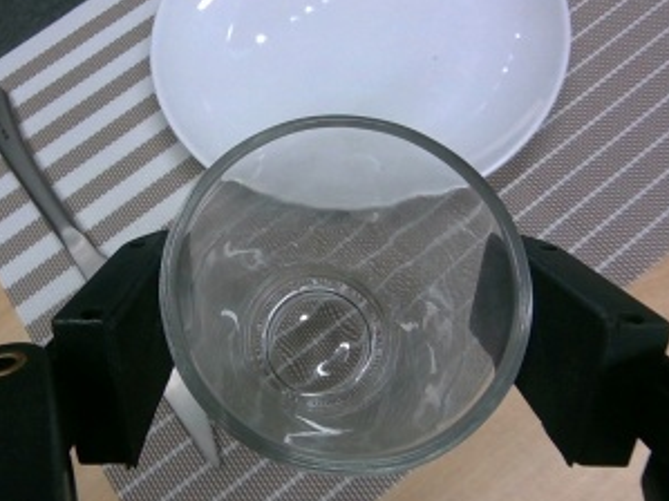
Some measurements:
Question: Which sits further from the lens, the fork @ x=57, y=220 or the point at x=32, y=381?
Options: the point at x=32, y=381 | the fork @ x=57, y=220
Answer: the fork @ x=57, y=220

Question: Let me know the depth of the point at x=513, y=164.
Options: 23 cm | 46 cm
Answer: 23 cm

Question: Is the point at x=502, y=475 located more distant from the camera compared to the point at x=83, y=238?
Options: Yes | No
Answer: No

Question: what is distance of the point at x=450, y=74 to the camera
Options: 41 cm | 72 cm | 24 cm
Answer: 24 cm

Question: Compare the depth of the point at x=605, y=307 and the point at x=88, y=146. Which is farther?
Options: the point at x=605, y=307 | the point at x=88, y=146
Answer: the point at x=88, y=146

